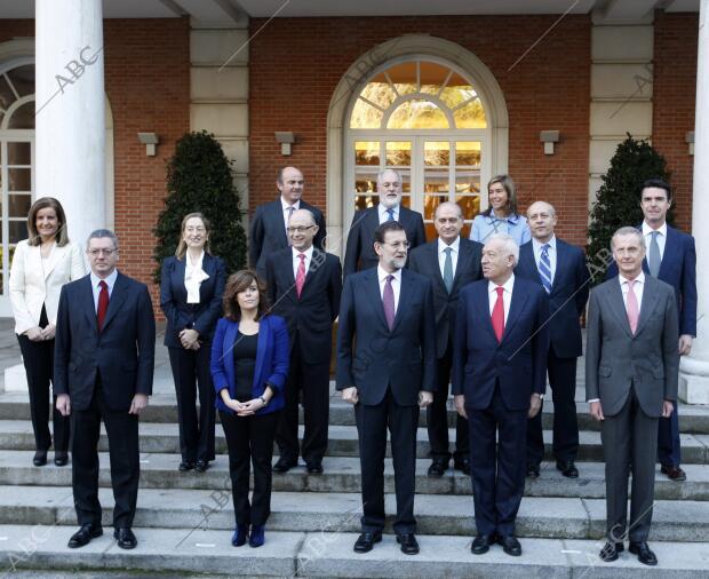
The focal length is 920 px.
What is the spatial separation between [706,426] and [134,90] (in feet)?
30.9

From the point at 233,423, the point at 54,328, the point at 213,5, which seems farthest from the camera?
the point at 213,5

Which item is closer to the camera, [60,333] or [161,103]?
[60,333]

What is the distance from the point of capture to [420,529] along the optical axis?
19.5ft

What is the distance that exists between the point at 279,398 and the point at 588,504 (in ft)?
7.33

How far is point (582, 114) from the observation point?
42.1ft

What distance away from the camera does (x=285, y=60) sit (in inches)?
516

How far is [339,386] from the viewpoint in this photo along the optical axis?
5.54m

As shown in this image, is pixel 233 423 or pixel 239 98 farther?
pixel 239 98

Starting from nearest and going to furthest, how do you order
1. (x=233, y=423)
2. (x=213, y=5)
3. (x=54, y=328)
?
(x=233, y=423)
(x=54, y=328)
(x=213, y=5)

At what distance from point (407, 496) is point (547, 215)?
2.04 m

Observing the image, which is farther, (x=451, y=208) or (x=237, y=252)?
(x=237, y=252)

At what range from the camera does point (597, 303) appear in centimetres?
537

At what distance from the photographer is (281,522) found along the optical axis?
5.99m

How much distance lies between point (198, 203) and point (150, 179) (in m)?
1.69

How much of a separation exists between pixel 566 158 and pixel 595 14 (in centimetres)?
197

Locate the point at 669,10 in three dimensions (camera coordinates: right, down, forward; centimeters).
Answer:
(427, -378, 1253)

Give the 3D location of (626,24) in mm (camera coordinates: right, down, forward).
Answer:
(3709, -3616, 12617)

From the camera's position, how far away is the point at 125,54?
43.8ft

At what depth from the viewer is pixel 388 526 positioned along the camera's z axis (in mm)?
5914

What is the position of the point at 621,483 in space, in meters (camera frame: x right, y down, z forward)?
(1.56, 1.13, 5.40)

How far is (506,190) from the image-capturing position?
6.44 meters

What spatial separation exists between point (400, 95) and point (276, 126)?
1.85 meters
